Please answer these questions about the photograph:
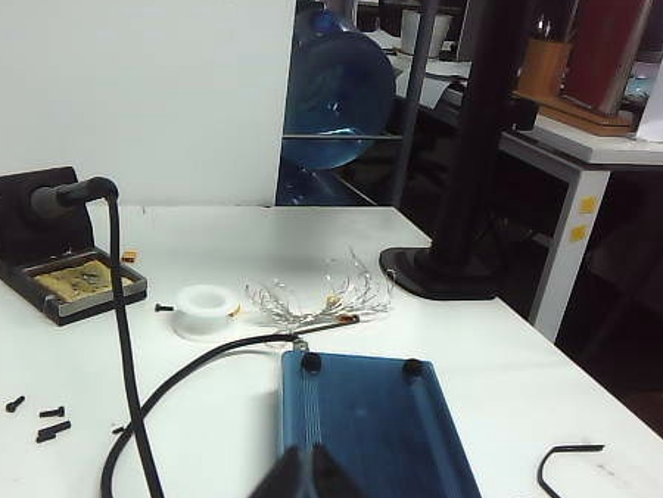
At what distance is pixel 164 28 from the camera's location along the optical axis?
624 mm

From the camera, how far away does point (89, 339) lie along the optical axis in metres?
0.439

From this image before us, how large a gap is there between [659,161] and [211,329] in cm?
84.0

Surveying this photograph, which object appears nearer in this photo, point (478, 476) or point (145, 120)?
point (478, 476)

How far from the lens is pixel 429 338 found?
50.5 cm

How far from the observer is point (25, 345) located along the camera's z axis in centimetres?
42.2

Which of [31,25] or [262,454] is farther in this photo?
[31,25]

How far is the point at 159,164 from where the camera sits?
0.678m

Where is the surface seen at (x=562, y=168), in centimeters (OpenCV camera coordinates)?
(35.3, -12.2, 106.6)

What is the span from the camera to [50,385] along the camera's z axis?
0.387 meters

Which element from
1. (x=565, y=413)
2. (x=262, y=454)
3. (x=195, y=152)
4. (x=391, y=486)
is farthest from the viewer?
(x=195, y=152)

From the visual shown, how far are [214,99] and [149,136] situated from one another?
0.074 metres

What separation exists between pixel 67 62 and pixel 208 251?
21.2 cm

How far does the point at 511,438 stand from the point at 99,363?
0.259m

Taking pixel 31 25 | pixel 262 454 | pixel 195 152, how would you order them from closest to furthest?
pixel 262 454
pixel 31 25
pixel 195 152

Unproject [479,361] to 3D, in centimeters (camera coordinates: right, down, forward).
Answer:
(10.5, 8.1, 48.2)

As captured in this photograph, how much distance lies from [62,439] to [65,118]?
374 millimetres

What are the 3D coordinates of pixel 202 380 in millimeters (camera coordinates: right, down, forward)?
(-81, 83, 412)

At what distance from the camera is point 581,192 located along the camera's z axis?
104.7cm

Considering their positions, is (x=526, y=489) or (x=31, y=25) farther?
(x=31, y=25)

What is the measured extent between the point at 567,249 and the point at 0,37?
85.7 centimetres

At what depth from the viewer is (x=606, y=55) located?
113.2 cm

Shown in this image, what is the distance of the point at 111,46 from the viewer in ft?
2.013
